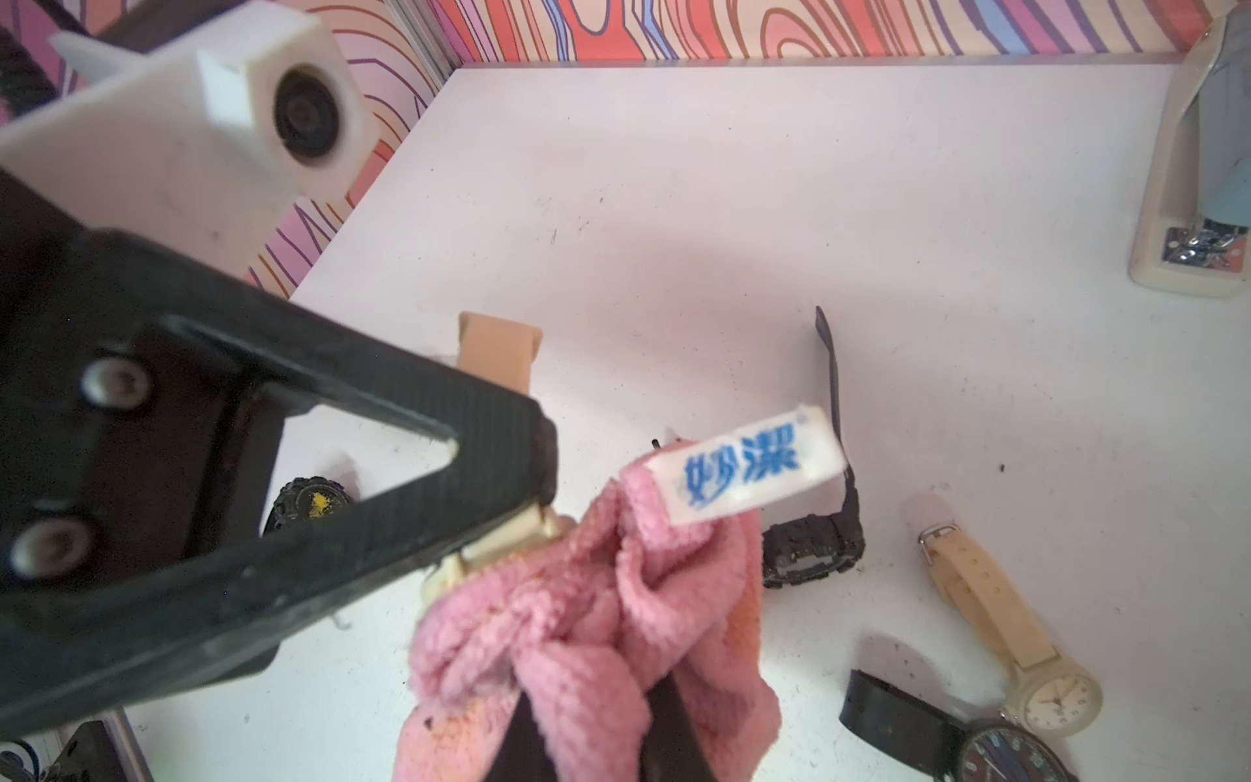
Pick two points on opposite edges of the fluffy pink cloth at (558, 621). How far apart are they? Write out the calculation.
Actual size ≈ 6.6 cm
Opposite edges: (422, 621), (759, 621)
Apparent size = 759 - 422 = 337 px
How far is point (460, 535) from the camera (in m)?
0.068
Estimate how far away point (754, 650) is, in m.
0.089
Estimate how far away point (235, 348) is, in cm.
7.4
